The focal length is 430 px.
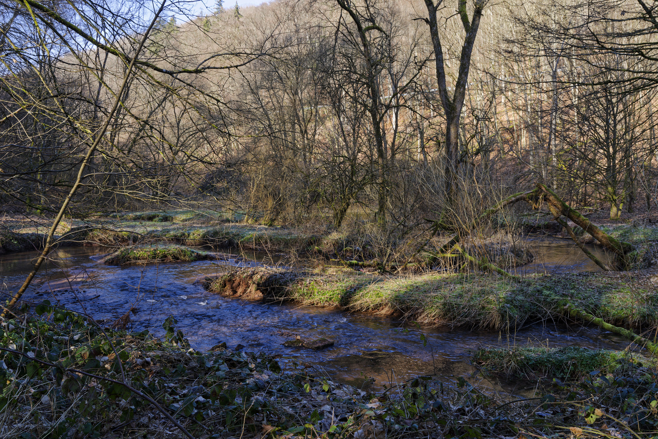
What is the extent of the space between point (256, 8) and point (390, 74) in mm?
8172

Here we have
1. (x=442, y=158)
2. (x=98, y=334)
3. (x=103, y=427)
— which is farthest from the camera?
(x=442, y=158)

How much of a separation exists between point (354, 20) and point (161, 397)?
10524mm

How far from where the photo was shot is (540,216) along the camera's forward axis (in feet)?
47.8

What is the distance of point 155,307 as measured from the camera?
7754mm

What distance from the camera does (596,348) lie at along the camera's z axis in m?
5.33

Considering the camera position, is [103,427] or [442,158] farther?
[442,158]

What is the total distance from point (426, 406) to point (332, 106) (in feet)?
36.2

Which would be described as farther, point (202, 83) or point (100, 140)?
point (202, 83)

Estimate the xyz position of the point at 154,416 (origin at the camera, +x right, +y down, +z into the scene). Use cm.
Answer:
(-119, 134, 289)

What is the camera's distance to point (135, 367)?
3389mm

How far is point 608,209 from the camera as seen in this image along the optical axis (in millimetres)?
16047

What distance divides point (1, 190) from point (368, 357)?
4.50m

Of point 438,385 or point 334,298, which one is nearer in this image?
point 438,385

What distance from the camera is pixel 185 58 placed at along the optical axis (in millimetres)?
4500

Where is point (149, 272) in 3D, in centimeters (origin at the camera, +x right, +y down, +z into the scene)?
(-427, 127, 1012)

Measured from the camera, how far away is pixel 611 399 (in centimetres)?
341

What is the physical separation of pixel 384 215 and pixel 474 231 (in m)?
3.69

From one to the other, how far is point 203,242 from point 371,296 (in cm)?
724

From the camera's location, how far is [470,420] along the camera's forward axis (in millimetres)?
2969

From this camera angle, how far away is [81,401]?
2641mm

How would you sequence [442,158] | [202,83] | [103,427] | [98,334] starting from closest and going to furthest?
[103,427]
[98,334]
[202,83]
[442,158]

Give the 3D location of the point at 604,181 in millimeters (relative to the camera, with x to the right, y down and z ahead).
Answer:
(8723, -1217, 13492)
